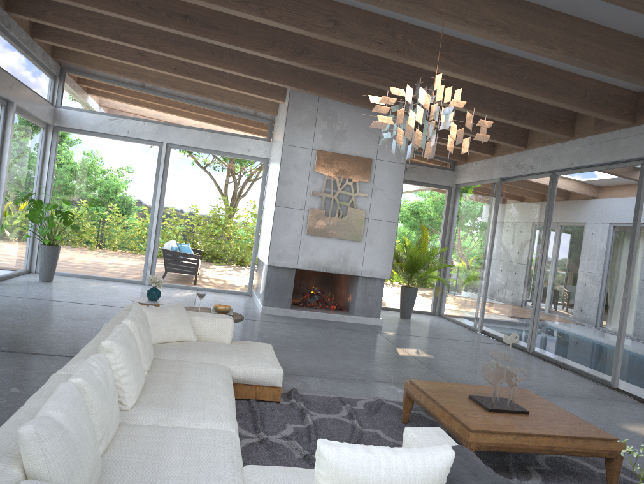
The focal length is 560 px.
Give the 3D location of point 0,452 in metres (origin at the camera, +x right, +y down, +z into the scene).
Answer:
(-1.04, 0.68, 1.83)

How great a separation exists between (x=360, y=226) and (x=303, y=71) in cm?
256

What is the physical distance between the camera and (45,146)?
33.3 feet

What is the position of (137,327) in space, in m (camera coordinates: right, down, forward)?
(-1.18, 0.55, 3.63)

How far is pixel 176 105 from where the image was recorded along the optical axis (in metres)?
10.6

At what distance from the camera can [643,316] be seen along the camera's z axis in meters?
11.8

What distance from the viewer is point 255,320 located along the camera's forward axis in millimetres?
8224

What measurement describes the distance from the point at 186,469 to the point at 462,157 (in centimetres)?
971

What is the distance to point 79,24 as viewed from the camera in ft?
25.2

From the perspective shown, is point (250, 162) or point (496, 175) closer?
point (496, 175)

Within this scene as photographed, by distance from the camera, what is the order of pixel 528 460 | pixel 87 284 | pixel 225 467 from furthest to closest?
1. pixel 87 284
2. pixel 528 460
3. pixel 225 467

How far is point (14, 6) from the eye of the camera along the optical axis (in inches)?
296

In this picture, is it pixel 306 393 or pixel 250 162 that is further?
pixel 250 162

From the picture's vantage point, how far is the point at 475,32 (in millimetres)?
5094

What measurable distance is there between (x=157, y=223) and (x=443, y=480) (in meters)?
9.38

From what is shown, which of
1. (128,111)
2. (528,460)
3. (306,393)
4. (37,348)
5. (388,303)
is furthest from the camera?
(388,303)

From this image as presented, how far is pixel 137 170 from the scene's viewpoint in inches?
414

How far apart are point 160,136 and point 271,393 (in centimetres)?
735

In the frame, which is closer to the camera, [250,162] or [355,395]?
[355,395]

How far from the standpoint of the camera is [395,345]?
25.0 ft

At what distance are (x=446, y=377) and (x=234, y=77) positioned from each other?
5.81 meters

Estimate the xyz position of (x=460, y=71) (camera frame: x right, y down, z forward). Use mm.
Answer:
(1537, -1882, 6251)

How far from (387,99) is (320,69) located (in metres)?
3.93
